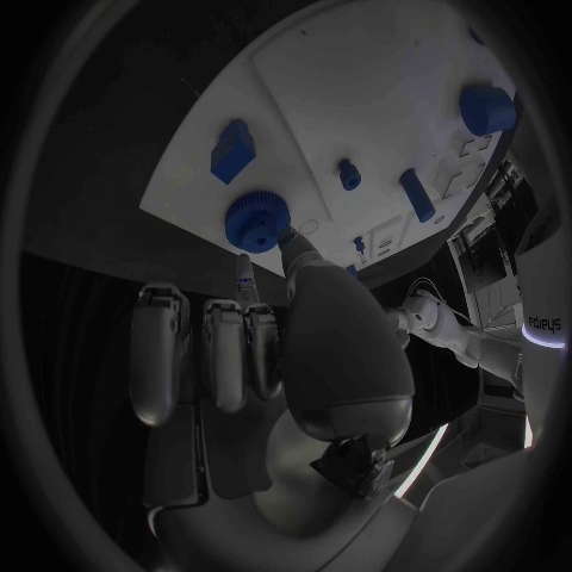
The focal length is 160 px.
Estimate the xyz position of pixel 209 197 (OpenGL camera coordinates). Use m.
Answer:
(-0.058, 0.056, -0.111)

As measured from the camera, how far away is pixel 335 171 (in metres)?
0.100

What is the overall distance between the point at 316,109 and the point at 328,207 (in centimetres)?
7.9

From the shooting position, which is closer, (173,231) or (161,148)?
(161,148)

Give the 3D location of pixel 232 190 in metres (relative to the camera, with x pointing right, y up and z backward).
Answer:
(-0.039, 0.059, -0.113)

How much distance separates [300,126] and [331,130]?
0.019 meters

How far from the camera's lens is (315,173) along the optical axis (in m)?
0.100

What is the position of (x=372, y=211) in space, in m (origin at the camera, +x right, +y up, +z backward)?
(0.096, 0.063, -0.150)

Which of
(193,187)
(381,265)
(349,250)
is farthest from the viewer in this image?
(381,265)

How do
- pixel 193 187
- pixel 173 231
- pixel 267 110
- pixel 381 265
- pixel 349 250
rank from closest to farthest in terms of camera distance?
pixel 267 110
pixel 193 187
pixel 173 231
pixel 349 250
pixel 381 265

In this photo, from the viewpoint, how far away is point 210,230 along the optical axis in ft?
0.470

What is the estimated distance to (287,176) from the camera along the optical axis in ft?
0.377

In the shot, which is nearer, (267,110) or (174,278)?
(267,110)

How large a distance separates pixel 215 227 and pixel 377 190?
155mm

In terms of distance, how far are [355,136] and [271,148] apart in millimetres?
56

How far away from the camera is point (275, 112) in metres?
0.071

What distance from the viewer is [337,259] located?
27.5 cm

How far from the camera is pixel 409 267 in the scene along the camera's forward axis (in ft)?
1.748

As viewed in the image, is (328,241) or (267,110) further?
(328,241)

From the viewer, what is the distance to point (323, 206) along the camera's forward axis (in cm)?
15.2

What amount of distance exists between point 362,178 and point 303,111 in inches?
2.80

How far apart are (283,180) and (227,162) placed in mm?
60

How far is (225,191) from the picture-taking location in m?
0.112
